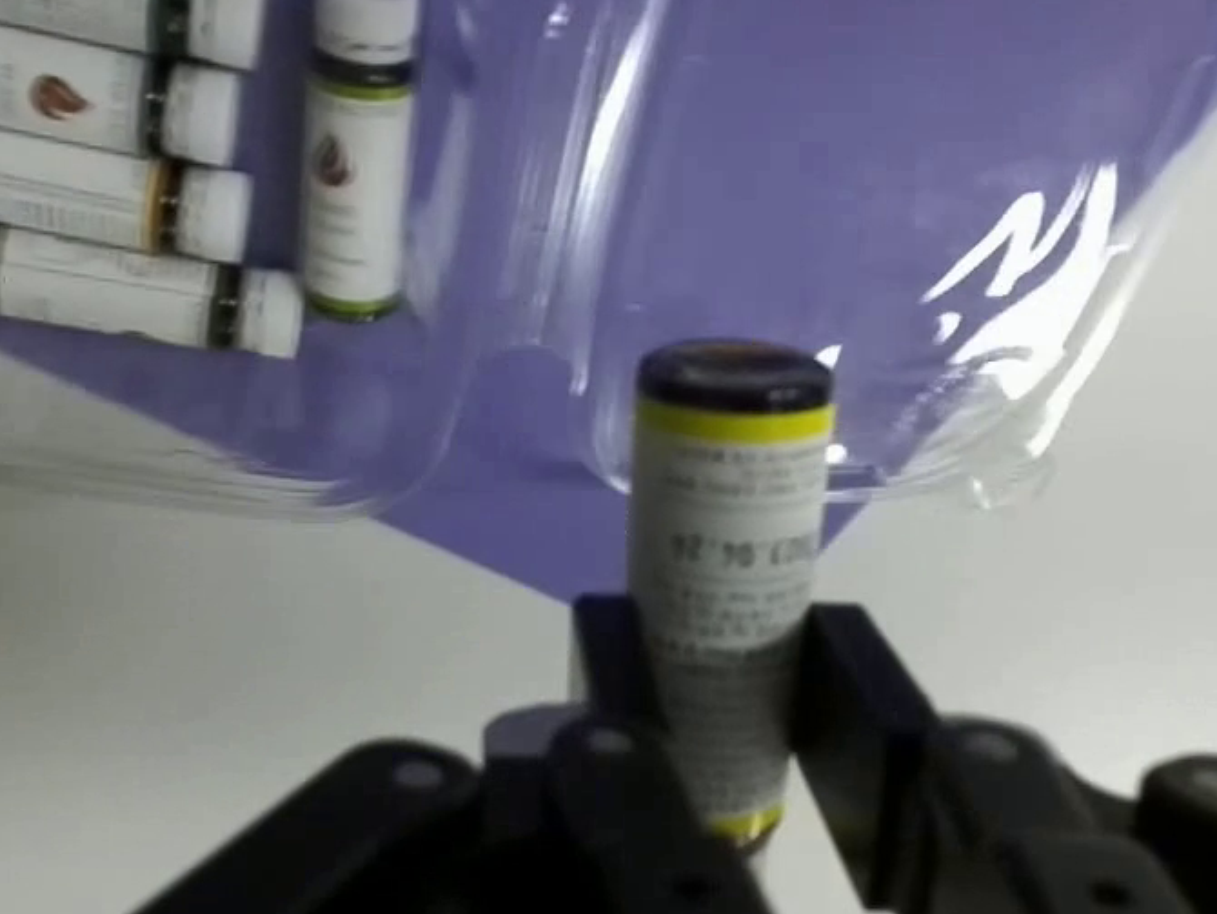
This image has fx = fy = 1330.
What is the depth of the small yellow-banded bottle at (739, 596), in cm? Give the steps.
Actual span ~ 2.2 cm
Edge pixels: (627, 590), (810, 601)
Span in the image = sqrt((810 - 627)**2 + (601 - 590)**2) = 183 px
Distance = focal length * actual span / span in the image = 1330 * 2.2 / 183 = 16.0 cm
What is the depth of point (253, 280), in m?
0.327
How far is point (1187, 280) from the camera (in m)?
0.341
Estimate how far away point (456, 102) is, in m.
0.315
